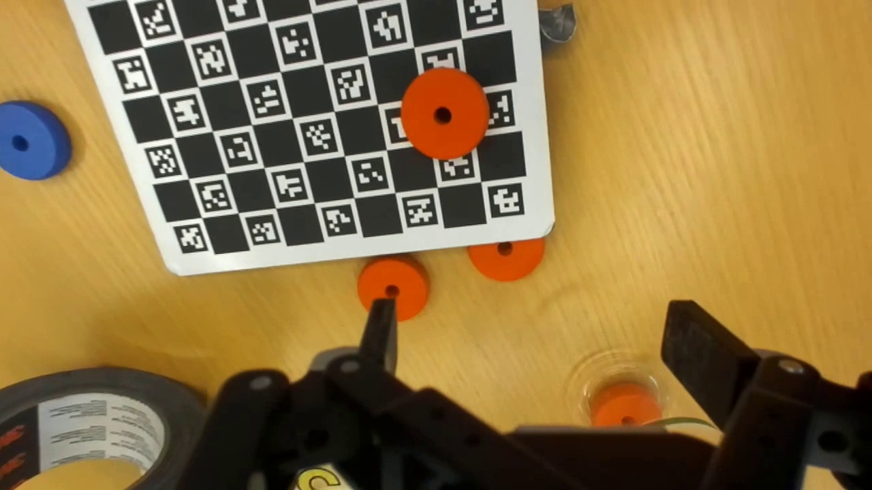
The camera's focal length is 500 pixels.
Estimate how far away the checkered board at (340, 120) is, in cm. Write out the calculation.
True size ≈ 20.1 cm
Opposite edges: (117, 138), (544, 104)
Size in the image = √((544 - 117)² + (138 - 104)²) = 428 px
Distance from the camera = focal length · true size / size in the image = 500 · 20.1 / 428 = 23.5 cm
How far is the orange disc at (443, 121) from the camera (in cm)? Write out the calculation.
True size ≈ 3.6 cm
Opposite edges: (437, 158), (453, 69)
Size in the image = √((453 - 437)² + (158 - 69)²) = 90 px
Distance from the camera = focal length · true size / size in the image = 500 · 3.6 / 90 = 20.0 cm
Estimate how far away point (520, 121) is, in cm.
21.3
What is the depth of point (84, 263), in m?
0.274
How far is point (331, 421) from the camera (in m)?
0.112
